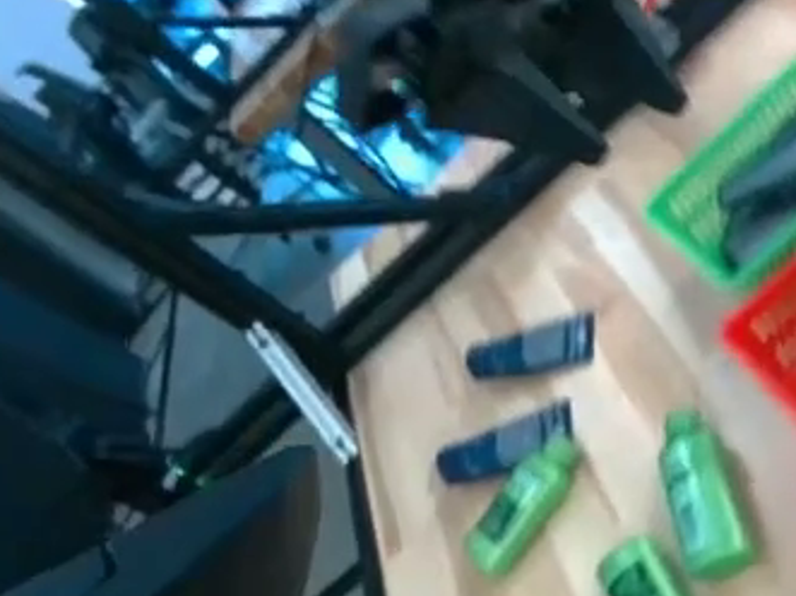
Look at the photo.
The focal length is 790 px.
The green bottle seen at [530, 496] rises 2.6 centimetres from the table.
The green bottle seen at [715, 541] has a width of 3.5 centimetres.
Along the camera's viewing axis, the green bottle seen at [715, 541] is 39.9 centimetres out.
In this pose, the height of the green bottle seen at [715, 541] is 2.7 centimetres.
